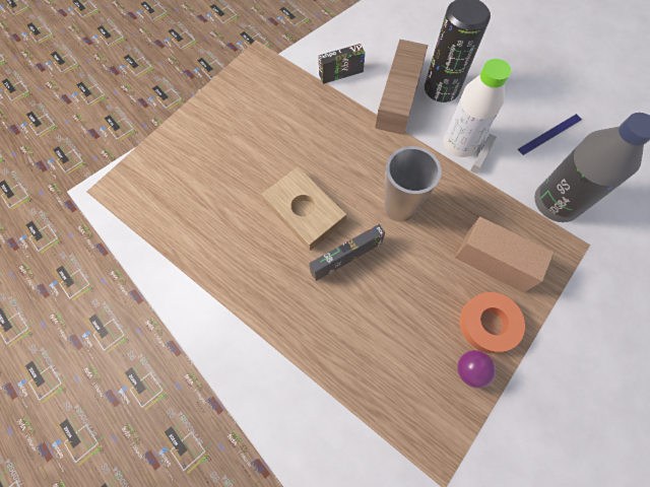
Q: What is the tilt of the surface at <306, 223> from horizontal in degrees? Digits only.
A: 0
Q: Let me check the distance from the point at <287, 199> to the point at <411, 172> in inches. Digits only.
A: 6
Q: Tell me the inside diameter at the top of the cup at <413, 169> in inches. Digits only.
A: 2
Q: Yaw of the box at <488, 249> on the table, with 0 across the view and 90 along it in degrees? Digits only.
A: 30
